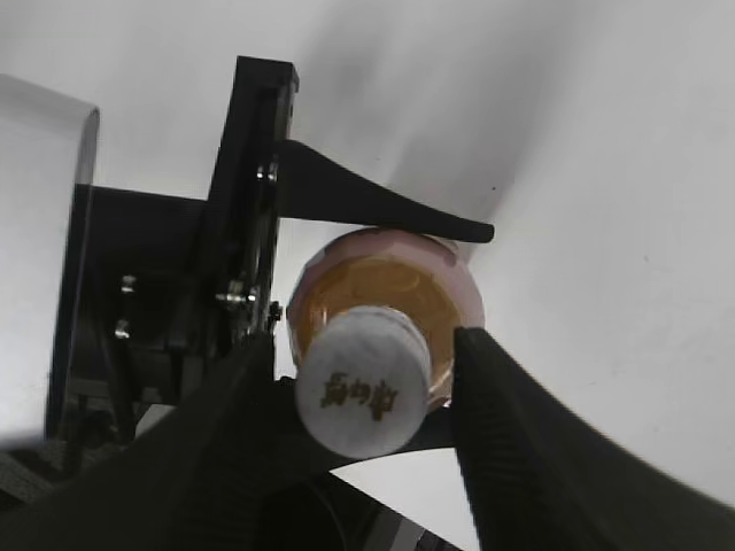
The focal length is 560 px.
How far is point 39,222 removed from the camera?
10.3 centimetres

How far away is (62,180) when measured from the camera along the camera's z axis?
0.10 m

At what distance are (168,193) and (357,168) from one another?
12.0 cm

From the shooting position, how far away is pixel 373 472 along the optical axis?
35.6cm

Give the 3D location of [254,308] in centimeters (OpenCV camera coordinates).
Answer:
(-3.6, 1.7, 17.6)

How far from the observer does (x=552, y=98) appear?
1.017 ft

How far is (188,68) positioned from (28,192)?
0.852 feet

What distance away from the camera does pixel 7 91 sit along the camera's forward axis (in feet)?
0.35

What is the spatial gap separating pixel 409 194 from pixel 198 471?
0.27 meters

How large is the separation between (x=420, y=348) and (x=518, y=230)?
216mm

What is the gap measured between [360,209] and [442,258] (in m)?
0.03

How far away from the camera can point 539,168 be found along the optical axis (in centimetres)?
31.6

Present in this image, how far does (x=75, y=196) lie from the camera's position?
10.6cm

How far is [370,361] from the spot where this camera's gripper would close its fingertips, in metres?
0.005

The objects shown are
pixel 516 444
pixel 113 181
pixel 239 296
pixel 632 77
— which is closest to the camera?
pixel 516 444

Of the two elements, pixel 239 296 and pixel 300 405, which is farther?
pixel 239 296

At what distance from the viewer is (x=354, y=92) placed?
0.33 metres

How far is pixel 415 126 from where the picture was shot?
0.32 m

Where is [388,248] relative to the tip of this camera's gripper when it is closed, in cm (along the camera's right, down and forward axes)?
(0.7, -2.7, 4.6)

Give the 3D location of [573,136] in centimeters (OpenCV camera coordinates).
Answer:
(11.2, -6.5, 31.1)

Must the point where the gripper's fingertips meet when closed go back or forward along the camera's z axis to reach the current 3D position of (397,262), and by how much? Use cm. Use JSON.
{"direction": "forward", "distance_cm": 4.3}

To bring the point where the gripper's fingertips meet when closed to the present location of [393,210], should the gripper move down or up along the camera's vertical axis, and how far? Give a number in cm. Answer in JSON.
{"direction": "up", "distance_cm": 3.9}

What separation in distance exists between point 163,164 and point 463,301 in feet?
0.81

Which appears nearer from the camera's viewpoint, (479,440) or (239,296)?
(479,440)

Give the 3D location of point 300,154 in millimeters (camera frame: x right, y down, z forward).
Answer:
(-21, -30, 168)

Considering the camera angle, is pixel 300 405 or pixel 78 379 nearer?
pixel 300 405

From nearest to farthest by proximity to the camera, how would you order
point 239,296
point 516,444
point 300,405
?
point 516,444 → point 300,405 → point 239,296
